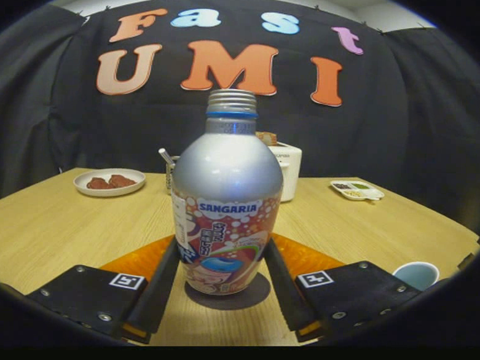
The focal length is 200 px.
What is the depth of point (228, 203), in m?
0.093
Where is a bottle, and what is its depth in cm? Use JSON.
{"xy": [227, 179], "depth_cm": 9.3}
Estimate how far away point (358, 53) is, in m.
0.590
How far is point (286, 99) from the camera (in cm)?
70.2
